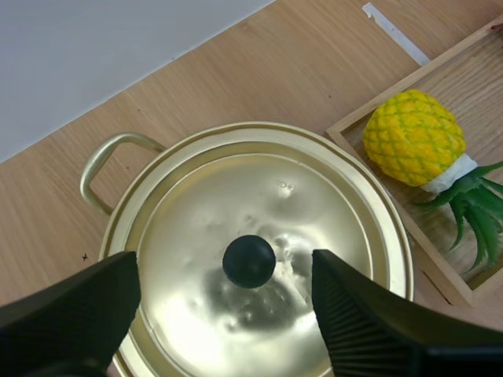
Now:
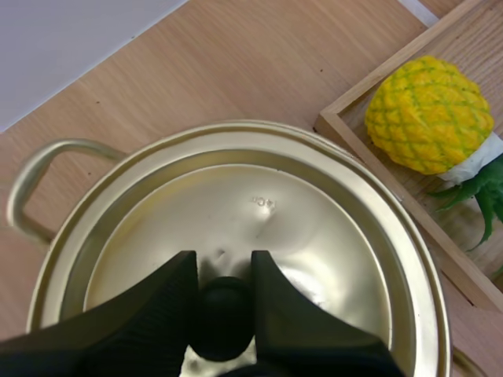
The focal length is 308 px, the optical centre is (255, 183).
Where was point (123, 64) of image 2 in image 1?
[163, 80]
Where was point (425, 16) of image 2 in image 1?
[420, 58]
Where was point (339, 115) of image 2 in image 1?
[341, 133]
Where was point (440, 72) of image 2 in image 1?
[422, 102]
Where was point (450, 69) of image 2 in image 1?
[431, 101]
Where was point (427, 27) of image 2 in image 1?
[420, 66]
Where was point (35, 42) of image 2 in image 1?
[93, 58]
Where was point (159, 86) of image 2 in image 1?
[192, 100]
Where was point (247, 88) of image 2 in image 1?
[265, 106]
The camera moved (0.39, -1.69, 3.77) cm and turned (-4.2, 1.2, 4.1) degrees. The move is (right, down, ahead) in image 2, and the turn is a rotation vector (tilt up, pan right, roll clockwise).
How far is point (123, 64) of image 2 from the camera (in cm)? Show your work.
In image 1: (163, 80)
Lens distortion: small
Corrected for the turn = (163, 80) rotated by (4.2, -1.2, -4.1) degrees = (145, 61)
Disparity in x = 145 − 123 = 22 px
Pixels from centre = 145 − 255 = -110 px
Depth = (focal length × move right − pixels from centre × move ahead) ÷ disparity = (308 × 0.39 − (-110) × 3.77) ÷ 22 = (120.12 − (-414.7)) ÷ 22 = 534.82 ÷ 22 = 24.3 cm
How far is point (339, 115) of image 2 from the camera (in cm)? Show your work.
In image 1: (341, 133)
Lens distortion: small
Corrected for the turn = (341, 133) rotated by (4.2, -1.2, -4.1) degrees = (331, 104)
Disparity in y = 104 − 115 = -11 px
Pixels from centre = 104 − 183 = -79 px
Depth = (focal length × move down − pixels from centre × move ahead) ÷ disparity = (308 × (-1.69) − (-79) × 3.77) ÷ (-11) = (-520.52 − (-297.83)) ÷ (-11) = -222.69 ÷ (-11) = 20.2 cm
